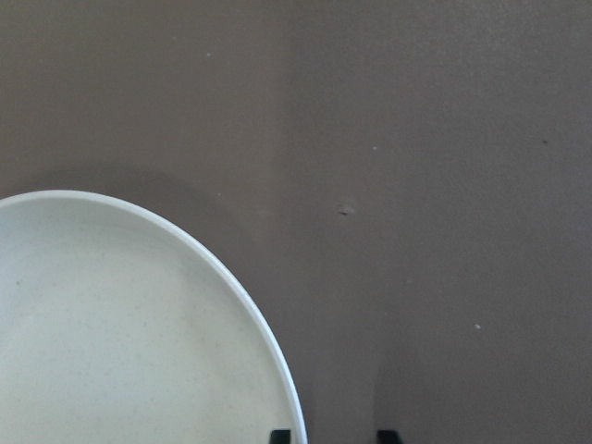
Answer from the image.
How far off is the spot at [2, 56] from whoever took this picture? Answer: 0.205 m
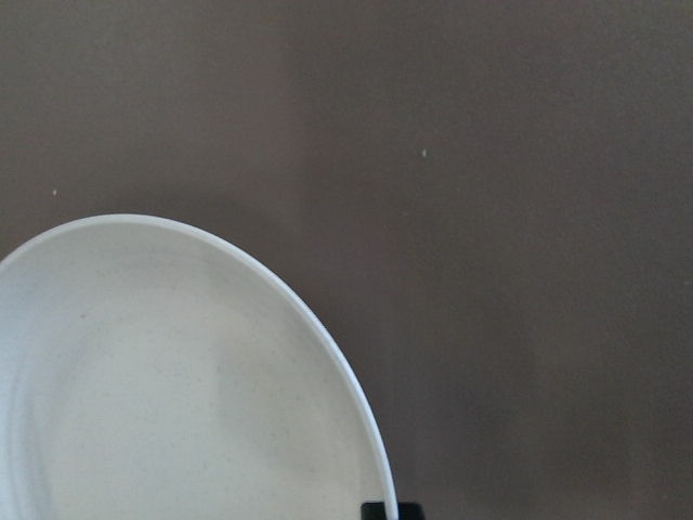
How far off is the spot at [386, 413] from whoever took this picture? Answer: 0.175 m
